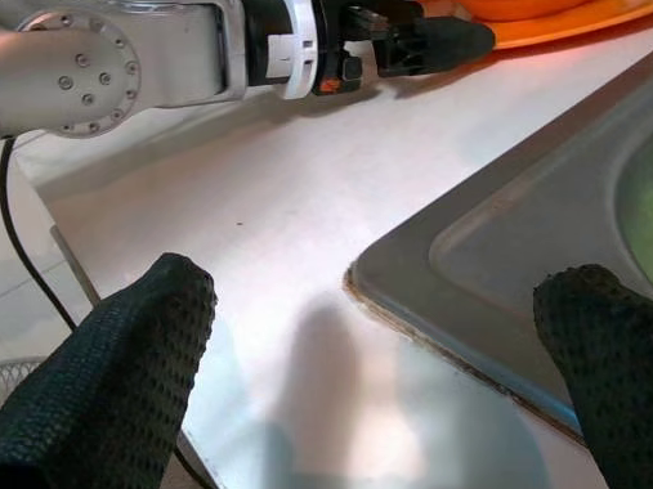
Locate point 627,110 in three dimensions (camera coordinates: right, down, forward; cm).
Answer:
(12.9, -5.8, 21.4)

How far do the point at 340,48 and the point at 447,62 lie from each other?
5.9 cm

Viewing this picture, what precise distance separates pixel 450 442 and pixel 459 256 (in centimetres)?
6.5

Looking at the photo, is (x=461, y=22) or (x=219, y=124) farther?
(x=219, y=124)

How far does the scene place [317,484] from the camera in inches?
4.83

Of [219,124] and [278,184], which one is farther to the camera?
[219,124]

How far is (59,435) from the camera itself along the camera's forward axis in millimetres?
57

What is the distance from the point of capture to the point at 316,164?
256 millimetres

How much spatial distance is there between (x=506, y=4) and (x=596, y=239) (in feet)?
0.713

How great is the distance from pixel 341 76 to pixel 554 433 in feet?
0.714

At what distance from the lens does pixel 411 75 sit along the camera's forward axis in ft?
0.925

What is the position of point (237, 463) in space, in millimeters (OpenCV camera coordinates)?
(-23, 57, 134)

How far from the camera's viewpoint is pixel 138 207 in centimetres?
28.0

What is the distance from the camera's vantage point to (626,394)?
72mm

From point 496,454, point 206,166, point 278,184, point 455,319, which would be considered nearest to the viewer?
point 496,454

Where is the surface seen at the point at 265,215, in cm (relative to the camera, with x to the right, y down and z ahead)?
(-2.7, -1.3, 23.1)

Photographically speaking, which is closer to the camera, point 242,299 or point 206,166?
point 242,299

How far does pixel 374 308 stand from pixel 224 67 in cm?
16.1

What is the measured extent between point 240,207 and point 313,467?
0.143 metres

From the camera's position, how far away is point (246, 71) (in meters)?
0.265

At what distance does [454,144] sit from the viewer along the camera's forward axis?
23.4 cm

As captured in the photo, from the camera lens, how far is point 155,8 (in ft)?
0.762

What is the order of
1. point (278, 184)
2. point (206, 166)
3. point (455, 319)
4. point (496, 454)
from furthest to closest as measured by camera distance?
point (206, 166) > point (278, 184) > point (455, 319) > point (496, 454)
